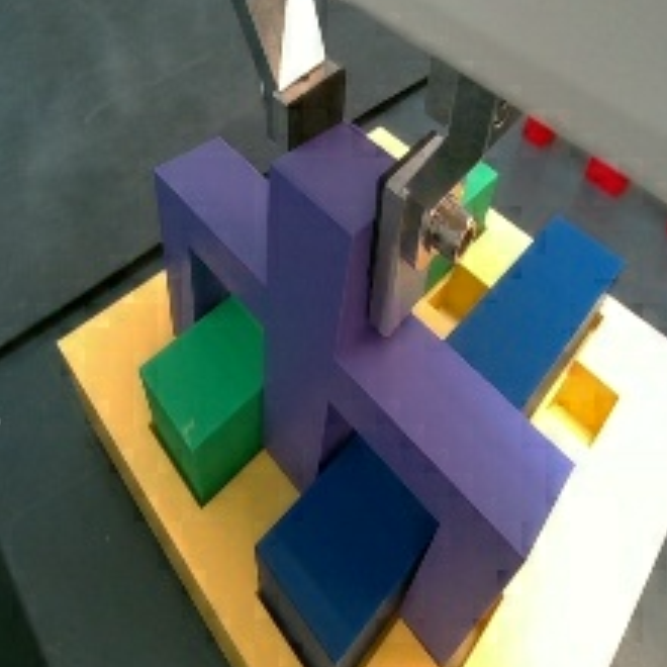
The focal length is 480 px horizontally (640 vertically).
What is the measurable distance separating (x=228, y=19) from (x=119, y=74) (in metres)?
0.091

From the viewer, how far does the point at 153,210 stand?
0.325 m

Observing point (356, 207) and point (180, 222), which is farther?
point (180, 222)

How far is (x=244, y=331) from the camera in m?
0.192

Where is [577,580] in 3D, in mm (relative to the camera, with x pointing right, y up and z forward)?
(91, -70, 177)

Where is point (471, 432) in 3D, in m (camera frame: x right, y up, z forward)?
(0.038, -0.020, 0.130)

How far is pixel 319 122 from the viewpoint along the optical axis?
13.8 centimetres

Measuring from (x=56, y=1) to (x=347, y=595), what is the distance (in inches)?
12.50

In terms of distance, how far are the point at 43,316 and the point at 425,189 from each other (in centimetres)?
26.9

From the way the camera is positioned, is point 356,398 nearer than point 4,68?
Yes

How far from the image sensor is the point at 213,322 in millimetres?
193

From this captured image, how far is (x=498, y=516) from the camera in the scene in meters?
0.118

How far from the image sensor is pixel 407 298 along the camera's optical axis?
5.35 inches

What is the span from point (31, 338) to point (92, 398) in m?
0.119

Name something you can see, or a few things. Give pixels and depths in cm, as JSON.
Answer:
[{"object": "purple fork-shaped block", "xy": [319, 344], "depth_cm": 14.0}]

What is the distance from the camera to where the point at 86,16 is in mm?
303

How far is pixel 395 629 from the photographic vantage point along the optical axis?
0.536 feet

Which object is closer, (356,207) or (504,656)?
(356,207)
